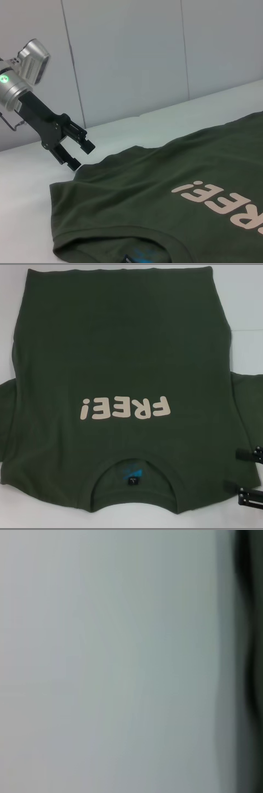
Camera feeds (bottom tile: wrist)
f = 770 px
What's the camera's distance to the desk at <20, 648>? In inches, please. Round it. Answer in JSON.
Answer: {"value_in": 7}
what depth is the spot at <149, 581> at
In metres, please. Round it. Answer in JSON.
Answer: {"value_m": 0.21}
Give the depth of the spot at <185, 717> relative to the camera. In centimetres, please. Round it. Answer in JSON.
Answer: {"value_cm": 20}
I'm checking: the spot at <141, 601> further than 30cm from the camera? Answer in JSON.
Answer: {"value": false}
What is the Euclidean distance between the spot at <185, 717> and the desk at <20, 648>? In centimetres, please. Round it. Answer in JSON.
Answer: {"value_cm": 5}
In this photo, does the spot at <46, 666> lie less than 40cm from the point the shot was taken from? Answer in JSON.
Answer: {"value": true}
